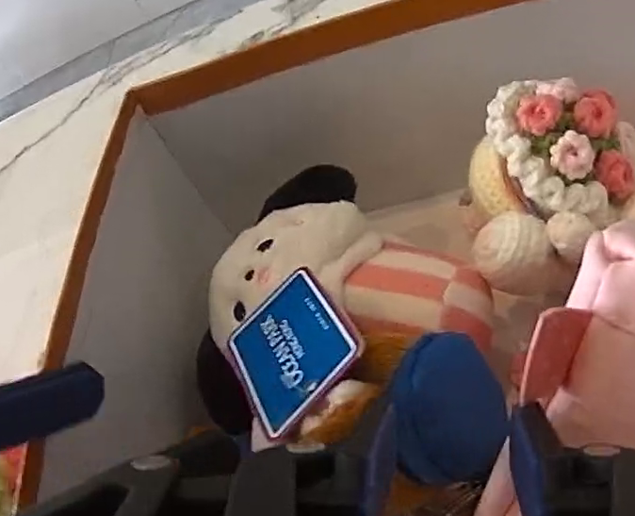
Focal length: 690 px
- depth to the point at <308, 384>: 19.6 centimetres
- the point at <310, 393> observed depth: 19.3 centimetres
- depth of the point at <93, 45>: 165.0 centimetres
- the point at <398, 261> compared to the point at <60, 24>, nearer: the point at <398, 261>
